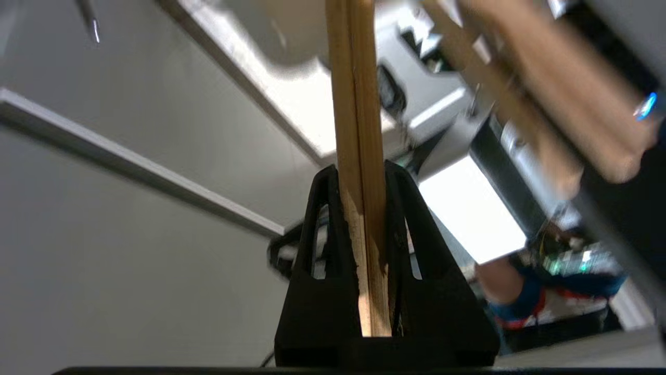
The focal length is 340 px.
Is the point at 494,303 located more distant from the camera compared to the point at 483,129?
yes
What's the camera depth reading for the point at 501,189? Roughly is fine.
0.31 m
Can you tell if the point at 509,209 is closer to the camera than the point at 515,280?
yes
How far from the camera would you say the point at 474,126 is? Roughly is fine.
0.30 m
Measure the point at 515,280 to the point at 509,209, straight line. Roughly is fine.
1.03 m
What's the distance from my viewpoint to the point at 465,198? Roughly is fine.
0.31 m
Give me the direct distance from the point at 474,126 to the point at 501,189. Roughly is fine.
0.06 m
